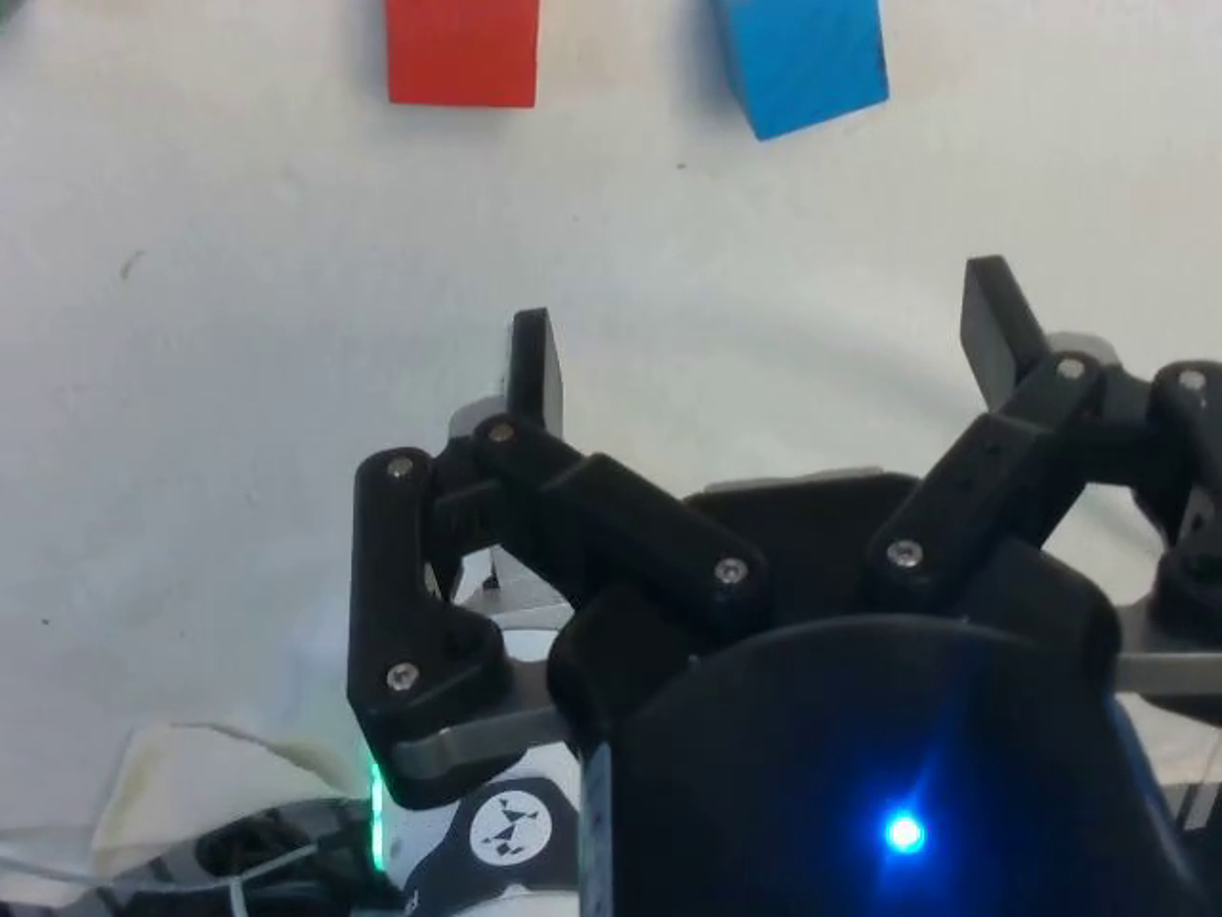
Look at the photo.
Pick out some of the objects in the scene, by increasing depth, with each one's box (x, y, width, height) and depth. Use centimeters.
red cube: [386, 0, 154, 107]; 38.1 cm
blue cube: [712, 0, 176, 139]; 39.5 cm
white cloth: [0, 0, 1222, 860]; 47.6 cm

